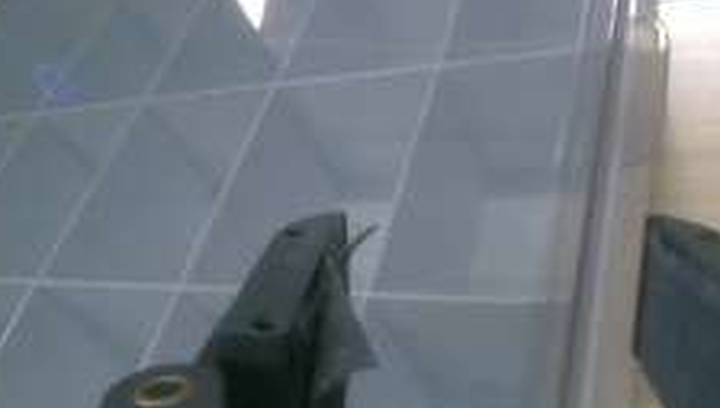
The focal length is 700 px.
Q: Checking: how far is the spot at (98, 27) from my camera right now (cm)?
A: I'd say 31.3 cm.
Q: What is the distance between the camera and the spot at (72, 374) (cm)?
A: The spot at (72, 374) sits about 20.9 cm away.
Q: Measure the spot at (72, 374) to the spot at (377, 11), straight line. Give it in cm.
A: Around 14.9 cm, point to point.
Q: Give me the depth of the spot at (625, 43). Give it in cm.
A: Its depth is about 15.5 cm.
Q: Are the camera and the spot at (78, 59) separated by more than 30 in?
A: no
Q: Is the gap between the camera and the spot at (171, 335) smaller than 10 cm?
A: no
